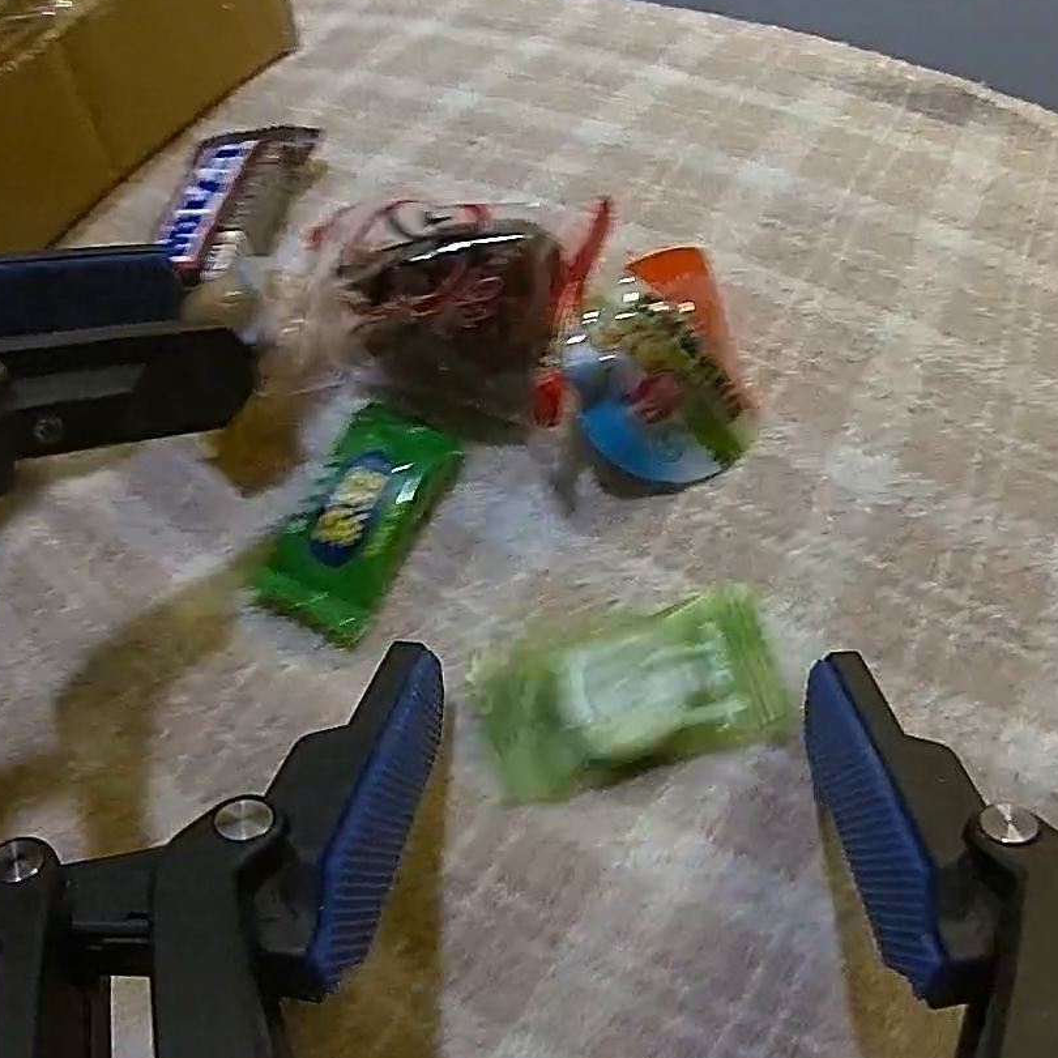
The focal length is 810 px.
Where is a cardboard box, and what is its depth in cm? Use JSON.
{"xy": [26, 127], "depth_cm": 17.2}
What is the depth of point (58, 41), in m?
0.168
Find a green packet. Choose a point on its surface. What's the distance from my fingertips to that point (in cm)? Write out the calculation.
Where the fingertips would meet: at (621, 684), depth ≈ 12.9 cm
Green packet: at (679, 682), depth ≈ 12.3 cm
Forward = object depth − fingertip depth = 12.3 − 12.9 = -0.6 cm
Right of the fingertips ≈ 0.9 cm
Down from the fingertips ≈ -0.2 cm
Distance = √(forward² + right² + down²) = √((-0.6)² + 0.9² + (-0.2)²) = 1.1 cm
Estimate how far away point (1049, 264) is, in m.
0.176
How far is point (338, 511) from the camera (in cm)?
14.0
